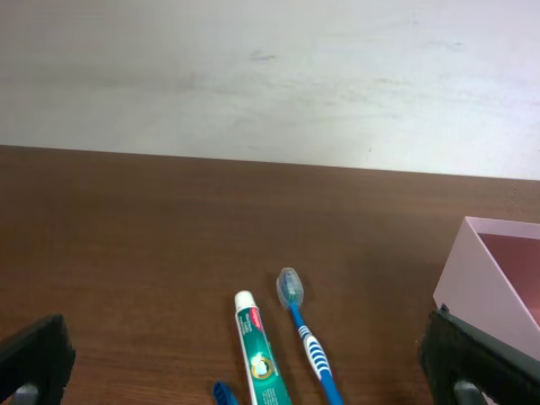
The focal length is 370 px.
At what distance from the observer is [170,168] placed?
1.931ft

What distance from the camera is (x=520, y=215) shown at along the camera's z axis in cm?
51.8

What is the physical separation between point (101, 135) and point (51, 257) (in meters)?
0.308

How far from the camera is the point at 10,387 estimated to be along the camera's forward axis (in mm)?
69

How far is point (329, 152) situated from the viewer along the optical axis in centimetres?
62.0

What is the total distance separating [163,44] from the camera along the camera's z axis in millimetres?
544

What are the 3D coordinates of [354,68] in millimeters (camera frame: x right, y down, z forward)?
(126, -201, 552)

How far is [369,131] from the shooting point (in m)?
0.600

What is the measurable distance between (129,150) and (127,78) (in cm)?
12.4

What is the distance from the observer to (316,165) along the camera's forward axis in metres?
0.627

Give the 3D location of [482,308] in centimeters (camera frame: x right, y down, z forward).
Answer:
(15.6, 7.8, 27.6)

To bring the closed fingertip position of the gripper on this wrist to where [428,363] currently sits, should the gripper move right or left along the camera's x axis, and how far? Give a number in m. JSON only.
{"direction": "right", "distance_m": 0.047}

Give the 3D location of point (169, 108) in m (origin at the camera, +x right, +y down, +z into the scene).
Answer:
(-0.167, -0.155, 0.593)

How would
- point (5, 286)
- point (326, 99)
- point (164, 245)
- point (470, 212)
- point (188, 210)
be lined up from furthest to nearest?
1. point (326, 99)
2. point (470, 212)
3. point (188, 210)
4. point (164, 245)
5. point (5, 286)

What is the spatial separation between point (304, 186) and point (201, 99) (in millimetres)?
216

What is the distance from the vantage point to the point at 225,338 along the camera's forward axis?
30.1cm

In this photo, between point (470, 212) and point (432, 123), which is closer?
point (470, 212)

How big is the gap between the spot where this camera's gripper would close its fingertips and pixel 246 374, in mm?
203

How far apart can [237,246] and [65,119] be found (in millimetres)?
419

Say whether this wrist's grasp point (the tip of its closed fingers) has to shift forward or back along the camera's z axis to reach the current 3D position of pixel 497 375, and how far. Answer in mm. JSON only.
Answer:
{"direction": "back", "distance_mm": 25}

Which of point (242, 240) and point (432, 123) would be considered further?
point (432, 123)

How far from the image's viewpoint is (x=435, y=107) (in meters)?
0.576

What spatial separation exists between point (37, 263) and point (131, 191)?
0.173m

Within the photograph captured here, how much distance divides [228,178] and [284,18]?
24.5 centimetres

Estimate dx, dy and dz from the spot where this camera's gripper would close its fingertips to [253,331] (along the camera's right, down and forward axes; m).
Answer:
(-0.007, 0.066, 0.187)

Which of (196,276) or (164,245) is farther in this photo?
(164,245)

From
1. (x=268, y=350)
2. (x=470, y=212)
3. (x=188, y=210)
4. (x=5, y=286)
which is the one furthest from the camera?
(x=470, y=212)
